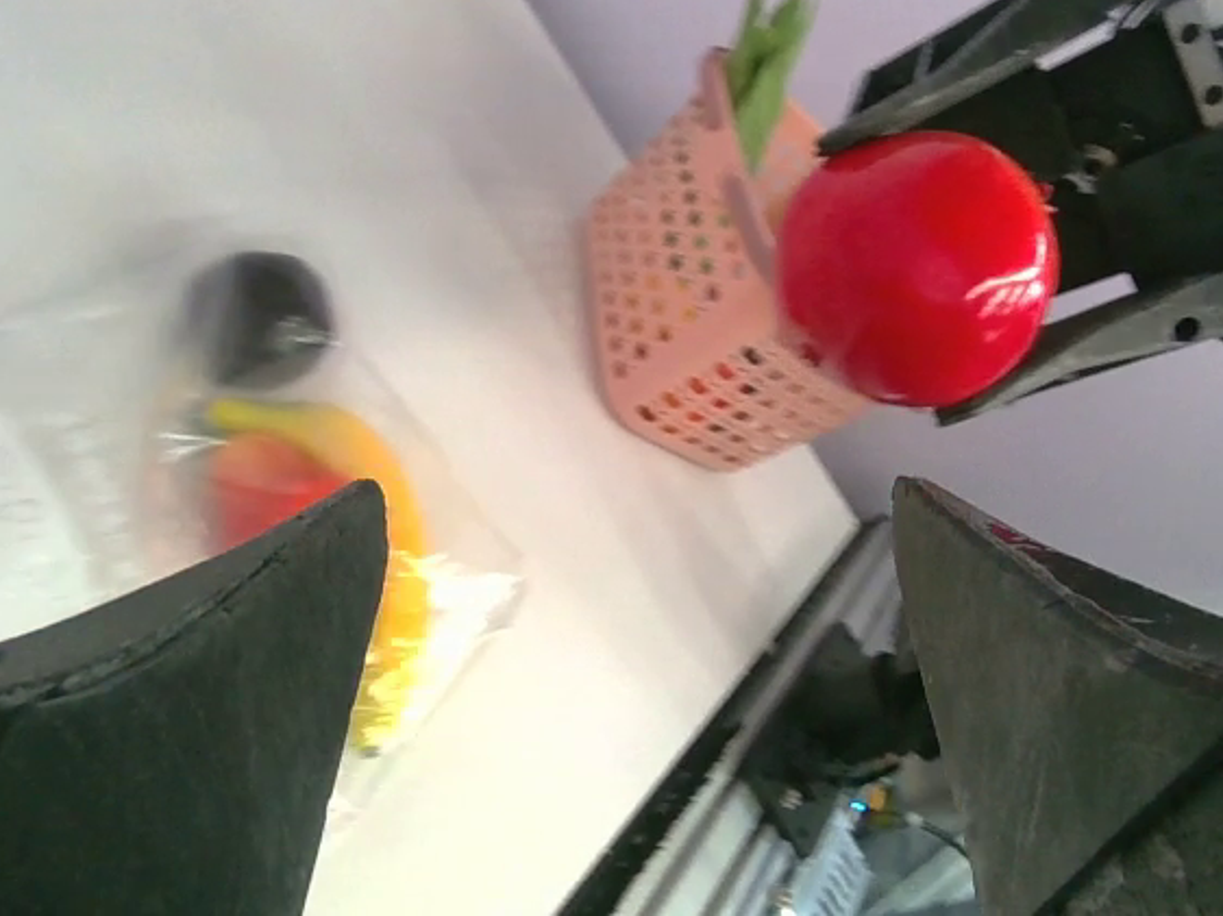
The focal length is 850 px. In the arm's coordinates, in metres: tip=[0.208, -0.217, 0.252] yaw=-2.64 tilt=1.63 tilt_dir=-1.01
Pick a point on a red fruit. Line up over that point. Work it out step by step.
Red fruit: pixel (917, 257)
Where the gripper would land: (124, 830)
Offset right in the picture ≈ 0.055 m
Offset up in the picture ≈ 0.080 m
Picture right, in the arm's axes = (cos(yaw), sin(yaw)) = (cos(-2.64), sin(-2.64)) = (-0.877, -0.481)
Picture up, in the arm's axes = (-sin(yaw), cos(yaw)) = (0.481, -0.877)
Move = offset right × picture right + offset up × picture up = 0.055 × (-0.877, -0.481) + 0.080 × (0.481, -0.877) = (-0.010, -0.097) m
Goal = tip + move = (0.208, -0.217) + (-0.010, -0.097) = (0.198, -0.314) m
Distance to move = √((-0.010)² + (-0.097)²) = 0.098 m
Lined up before the move (within 0.02 m)? 0.098 ≥ 0.02, so no
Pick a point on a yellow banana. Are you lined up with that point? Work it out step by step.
Yellow banana: pixel (327, 431)
Where the gripper would land: (124, 830)
Offset right in the picture ≈ 0.012 m
Offset up in the picture ≈ 0.165 m
Picture right, in the arm's axes = (cos(yaw), sin(yaw)) = (cos(-2.64), sin(-2.64)) = (-0.877, -0.481)
Picture up, in the arm's axes = (-sin(yaw), cos(yaw)) = (0.481, -0.877)
Move = offset right × picture right + offset up × picture up = 0.012 × (-0.877, -0.481) + 0.165 × (0.481, -0.877) = (0.069, -0.150) m
Goal = tip + move = (0.208, -0.217) + (0.069, -0.150) = (0.277, -0.367) m
Distance to move = √(0.069² + (-0.150)²) = 0.165 m
Lined up (within 0.02 m)? 0.165 ≥ 0.02, so no
